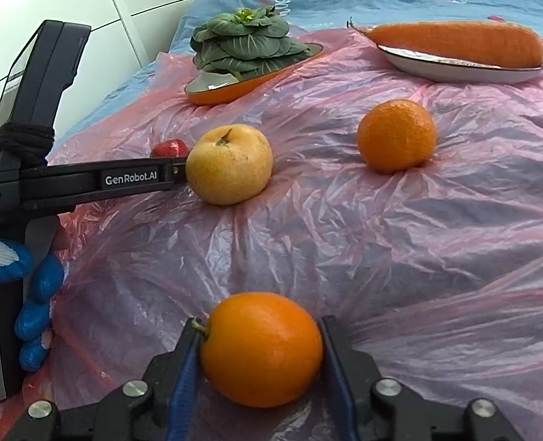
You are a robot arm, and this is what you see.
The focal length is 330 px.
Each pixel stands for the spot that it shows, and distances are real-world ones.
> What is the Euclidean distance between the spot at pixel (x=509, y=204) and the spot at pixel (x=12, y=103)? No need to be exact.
Approx. 23 centimeters
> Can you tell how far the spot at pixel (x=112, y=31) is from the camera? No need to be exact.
Approx. 102 centimeters
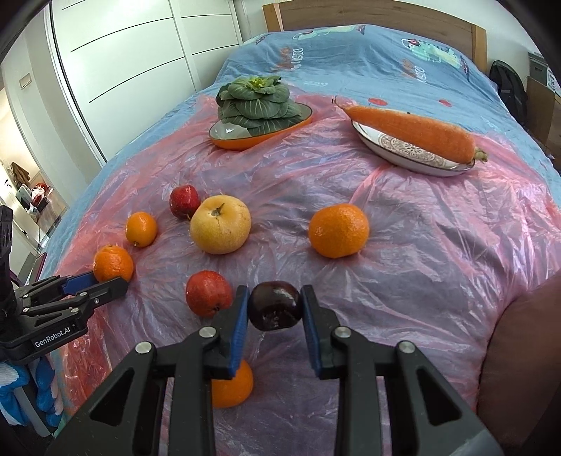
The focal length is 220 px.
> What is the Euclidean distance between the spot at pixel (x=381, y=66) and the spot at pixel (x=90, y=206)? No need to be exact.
Approx. 98 centimeters
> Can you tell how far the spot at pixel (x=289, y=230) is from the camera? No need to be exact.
Approx. 18 centimeters
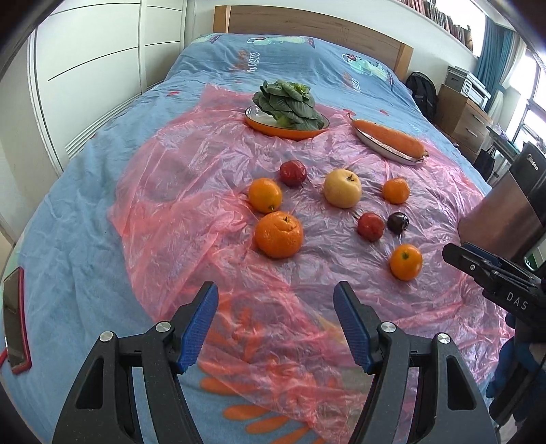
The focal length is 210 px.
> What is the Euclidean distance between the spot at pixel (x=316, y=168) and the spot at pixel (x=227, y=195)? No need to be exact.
Approx. 14 centimeters
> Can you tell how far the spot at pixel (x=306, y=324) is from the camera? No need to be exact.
Approx. 16 centimeters
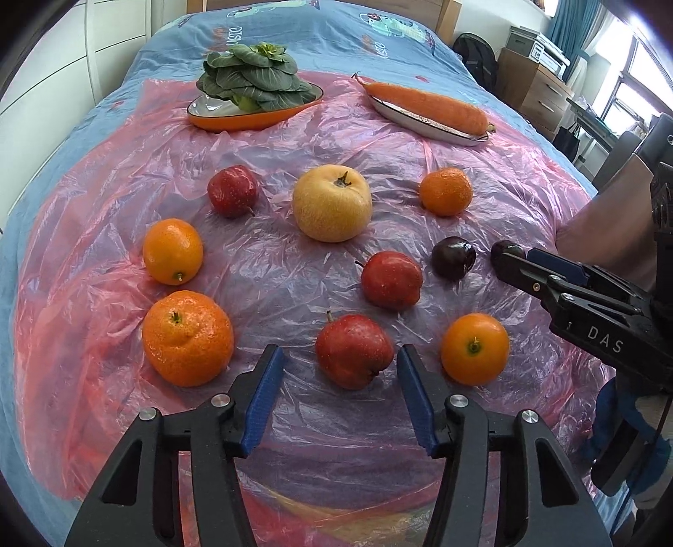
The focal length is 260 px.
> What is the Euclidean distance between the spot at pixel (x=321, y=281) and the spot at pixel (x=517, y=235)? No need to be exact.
Approx. 18 centimeters
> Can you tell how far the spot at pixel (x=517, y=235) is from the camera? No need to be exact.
Approx. 19 centimeters
